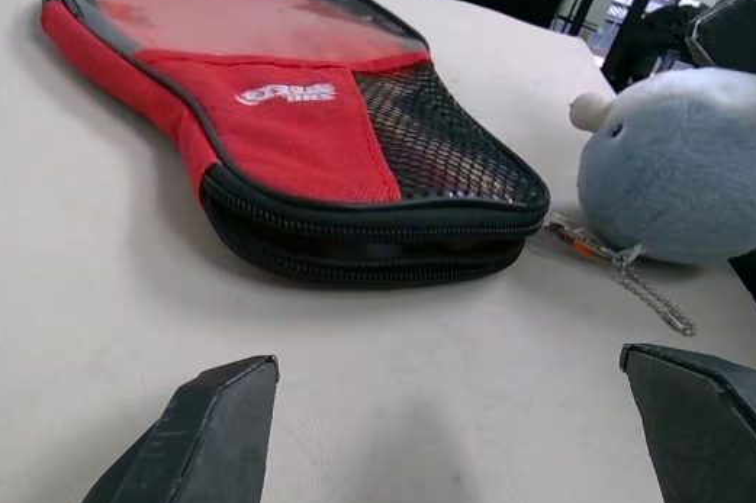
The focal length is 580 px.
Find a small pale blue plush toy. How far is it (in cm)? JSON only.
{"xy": [704, 158], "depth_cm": 18.0}
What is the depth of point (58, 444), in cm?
10.8
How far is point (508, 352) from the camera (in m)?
0.16
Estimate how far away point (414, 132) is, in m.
0.20
